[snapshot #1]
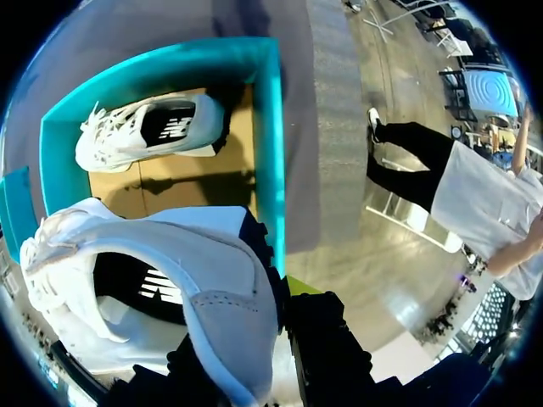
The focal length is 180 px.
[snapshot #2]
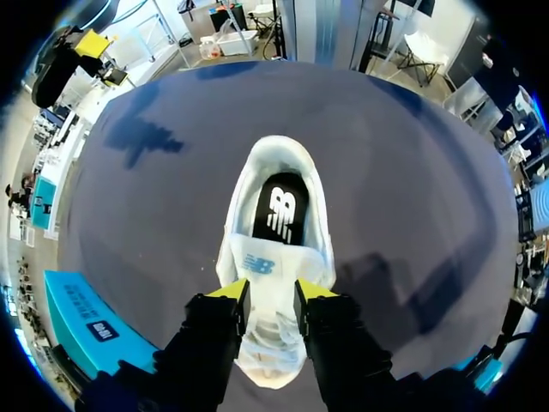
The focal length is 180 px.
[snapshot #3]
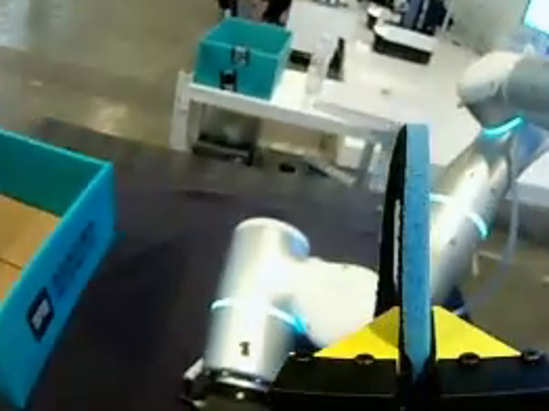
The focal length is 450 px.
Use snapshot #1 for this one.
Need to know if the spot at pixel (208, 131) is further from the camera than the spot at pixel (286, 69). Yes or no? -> No.
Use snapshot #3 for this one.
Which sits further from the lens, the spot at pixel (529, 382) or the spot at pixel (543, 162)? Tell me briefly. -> The spot at pixel (543, 162) is the more distant one.
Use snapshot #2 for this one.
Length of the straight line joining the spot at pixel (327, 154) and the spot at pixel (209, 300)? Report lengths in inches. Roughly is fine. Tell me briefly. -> ~9 in
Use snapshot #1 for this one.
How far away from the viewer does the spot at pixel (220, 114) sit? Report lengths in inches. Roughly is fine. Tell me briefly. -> Its depth is about 7 in.
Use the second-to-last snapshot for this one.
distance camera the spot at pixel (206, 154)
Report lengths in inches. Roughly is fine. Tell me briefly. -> The spot at pixel (206, 154) sits about 11 in away.
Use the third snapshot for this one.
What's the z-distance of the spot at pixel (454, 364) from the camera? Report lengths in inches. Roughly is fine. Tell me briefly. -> The camera is 3 in from the spot at pixel (454, 364).
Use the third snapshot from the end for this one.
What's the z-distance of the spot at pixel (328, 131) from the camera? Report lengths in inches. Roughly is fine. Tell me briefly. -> The depth is 12 in.
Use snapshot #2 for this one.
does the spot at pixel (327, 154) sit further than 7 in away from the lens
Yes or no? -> Yes.
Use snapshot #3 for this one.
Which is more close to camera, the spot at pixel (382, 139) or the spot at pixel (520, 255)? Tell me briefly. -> That's the spot at pixel (382, 139).
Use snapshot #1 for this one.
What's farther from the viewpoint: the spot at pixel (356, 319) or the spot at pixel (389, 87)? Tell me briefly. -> The spot at pixel (356, 319) is more distant.
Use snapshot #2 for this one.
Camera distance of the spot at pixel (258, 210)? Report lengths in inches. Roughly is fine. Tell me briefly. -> I'd say 8 in.
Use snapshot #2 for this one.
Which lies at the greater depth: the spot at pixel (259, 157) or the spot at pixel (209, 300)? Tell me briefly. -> My answer is the spot at pixel (259, 157).
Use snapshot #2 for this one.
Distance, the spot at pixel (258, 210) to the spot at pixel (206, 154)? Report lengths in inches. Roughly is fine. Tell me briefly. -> 6 in
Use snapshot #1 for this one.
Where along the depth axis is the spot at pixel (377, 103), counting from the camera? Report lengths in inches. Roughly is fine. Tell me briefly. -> Its depth is about 43 in.
